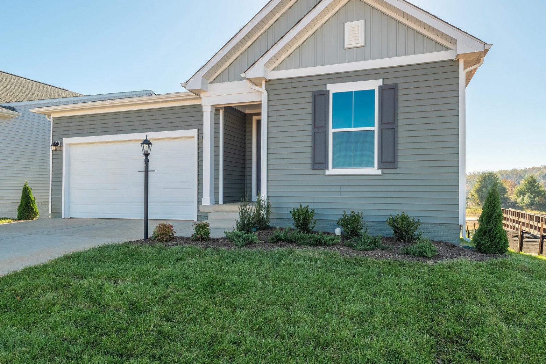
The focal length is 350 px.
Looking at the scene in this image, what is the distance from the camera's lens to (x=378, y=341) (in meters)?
2.73

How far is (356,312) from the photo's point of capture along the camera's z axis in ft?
10.6

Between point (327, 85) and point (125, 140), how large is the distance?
20.4 ft

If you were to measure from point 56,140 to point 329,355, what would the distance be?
10942 millimetres

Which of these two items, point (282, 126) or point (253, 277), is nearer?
point (253, 277)

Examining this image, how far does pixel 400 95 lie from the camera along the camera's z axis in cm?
644

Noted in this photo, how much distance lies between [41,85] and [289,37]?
51.7 feet

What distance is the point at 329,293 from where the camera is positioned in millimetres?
3758

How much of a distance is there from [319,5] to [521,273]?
18.3 feet

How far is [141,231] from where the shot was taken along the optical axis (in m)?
7.83

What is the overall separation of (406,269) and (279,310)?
2.05m

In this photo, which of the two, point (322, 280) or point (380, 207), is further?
point (380, 207)

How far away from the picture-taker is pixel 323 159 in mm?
6907

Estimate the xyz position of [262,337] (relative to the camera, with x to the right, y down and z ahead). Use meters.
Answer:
(-0.08, 1.21, 2.81)

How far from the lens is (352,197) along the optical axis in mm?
6802

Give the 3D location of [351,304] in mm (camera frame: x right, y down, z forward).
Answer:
(745, 1160, 3411)

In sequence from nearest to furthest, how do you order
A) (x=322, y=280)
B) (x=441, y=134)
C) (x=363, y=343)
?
1. (x=363, y=343)
2. (x=322, y=280)
3. (x=441, y=134)

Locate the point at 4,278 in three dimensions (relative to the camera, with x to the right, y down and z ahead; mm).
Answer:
(-3241, 1162, 4298)

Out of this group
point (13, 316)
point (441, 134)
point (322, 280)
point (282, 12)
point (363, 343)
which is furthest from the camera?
point (282, 12)

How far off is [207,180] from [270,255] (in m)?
3.73

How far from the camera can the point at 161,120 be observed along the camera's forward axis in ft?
31.2

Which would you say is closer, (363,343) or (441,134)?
(363,343)

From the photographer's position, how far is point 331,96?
6891 millimetres
